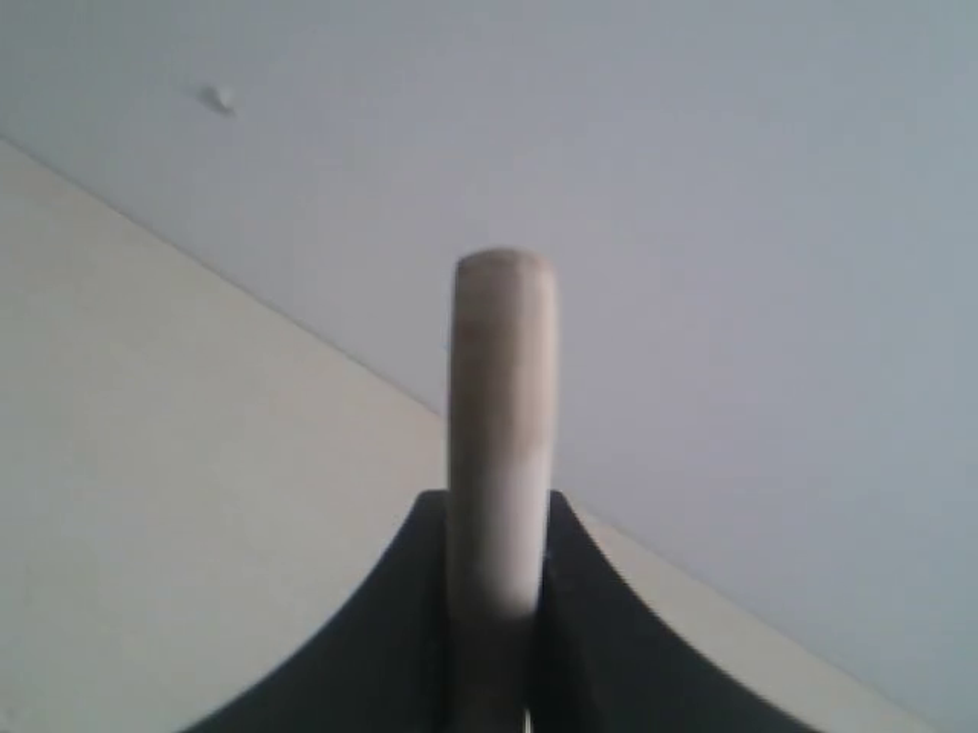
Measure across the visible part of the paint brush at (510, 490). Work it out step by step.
Actual span ≈ 1.1 cm
Edge pixels: (448, 490), (549, 491)
Span in the image = √((549 − 448)² + (491 − 490)²) = 101 px
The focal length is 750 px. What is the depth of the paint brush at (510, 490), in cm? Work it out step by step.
Depth = focal length × actual span ÷ span in the image = 750 × 1.1 ÷ 101 = 8.2 cm
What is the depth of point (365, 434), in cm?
55.0
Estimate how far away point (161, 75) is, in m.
0.514
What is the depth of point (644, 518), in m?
0.618
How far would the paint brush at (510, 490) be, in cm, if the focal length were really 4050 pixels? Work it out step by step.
Depth = focal length × actual span ÷ span in the image = 4050 × 1.1 ÷ 101 = 44.1 cm
